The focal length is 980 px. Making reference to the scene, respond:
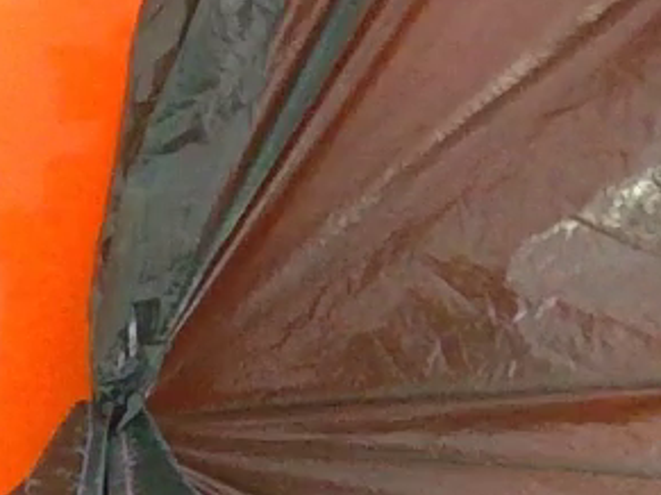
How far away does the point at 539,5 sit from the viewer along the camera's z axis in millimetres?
160

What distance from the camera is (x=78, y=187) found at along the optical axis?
15.2cm

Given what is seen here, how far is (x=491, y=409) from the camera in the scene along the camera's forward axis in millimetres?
163

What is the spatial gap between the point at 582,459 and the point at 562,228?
37 mm

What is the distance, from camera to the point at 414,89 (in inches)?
6.13

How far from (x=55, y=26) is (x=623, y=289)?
0.325 feet

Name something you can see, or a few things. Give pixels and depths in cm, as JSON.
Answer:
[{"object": "trash bag", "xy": [612, 187], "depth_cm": 16.7}]

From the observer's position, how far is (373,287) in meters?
0.158

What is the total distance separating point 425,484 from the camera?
0.519 feet

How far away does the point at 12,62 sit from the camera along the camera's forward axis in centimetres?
14.7

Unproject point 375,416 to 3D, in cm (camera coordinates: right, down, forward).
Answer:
(0.7, 2.7, 15.8)

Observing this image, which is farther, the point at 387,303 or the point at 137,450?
the point at 387,303

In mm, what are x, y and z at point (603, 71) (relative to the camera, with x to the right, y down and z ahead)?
(41, -27, 165)

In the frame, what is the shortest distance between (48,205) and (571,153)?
83 mm

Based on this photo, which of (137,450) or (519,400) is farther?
(519,400)

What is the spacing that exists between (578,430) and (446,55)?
0.063m

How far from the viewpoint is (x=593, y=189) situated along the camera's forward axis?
16.6 cm
